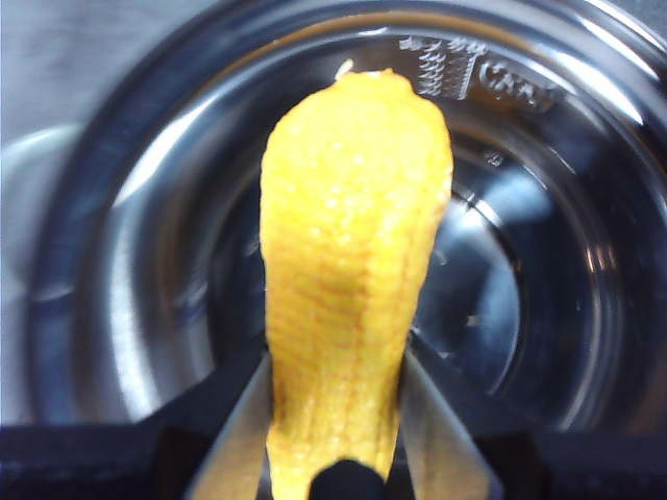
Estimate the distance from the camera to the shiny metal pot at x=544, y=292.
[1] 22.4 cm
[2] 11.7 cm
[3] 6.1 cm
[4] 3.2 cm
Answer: [1] 22.4 cm
